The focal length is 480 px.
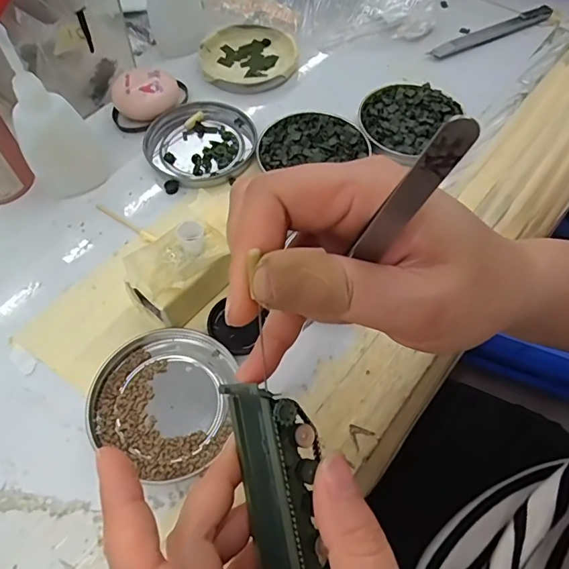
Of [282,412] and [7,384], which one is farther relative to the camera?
[7,384]

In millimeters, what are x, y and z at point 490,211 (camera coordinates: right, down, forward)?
(136, -48, 315)

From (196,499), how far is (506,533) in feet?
0.760

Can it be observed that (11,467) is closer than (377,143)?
Yes

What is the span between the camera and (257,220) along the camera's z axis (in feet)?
0.491

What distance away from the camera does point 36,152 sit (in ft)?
0.969

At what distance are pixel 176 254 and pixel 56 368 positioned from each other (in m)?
0.093

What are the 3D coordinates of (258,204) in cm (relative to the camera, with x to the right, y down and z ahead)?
(-0.8, -2.5, 15.0)

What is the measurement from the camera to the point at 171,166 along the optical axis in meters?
0.342

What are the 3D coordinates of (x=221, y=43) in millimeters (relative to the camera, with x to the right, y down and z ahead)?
(-54, -209, 413)

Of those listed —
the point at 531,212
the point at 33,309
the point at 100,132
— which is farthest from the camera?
the point at 100,132

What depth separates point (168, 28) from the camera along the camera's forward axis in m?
0.393

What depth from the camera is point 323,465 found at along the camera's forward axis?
0.540 feet

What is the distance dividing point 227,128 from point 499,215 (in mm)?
204

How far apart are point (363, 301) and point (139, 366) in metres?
0.158

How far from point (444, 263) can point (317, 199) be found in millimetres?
47

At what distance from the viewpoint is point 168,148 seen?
0.350 m

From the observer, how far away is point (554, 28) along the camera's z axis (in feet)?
1.414

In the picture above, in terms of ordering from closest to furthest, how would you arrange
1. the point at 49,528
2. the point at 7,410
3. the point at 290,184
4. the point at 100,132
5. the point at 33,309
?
the point at 290,184
the point at 49,528
the point at 7,410
the point at 33,309
the point at 100,132

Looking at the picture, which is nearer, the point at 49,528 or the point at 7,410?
the point at 49,528

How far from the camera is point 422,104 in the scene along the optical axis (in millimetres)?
360

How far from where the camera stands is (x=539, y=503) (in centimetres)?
31.0

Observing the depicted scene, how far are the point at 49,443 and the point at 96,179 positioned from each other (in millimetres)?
175
